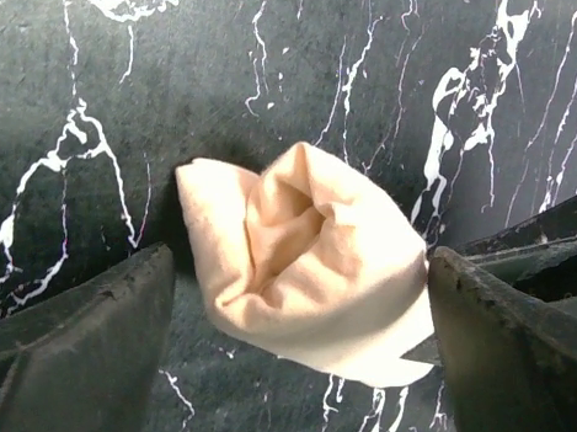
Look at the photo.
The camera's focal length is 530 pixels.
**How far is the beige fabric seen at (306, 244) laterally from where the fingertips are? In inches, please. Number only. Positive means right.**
0.1

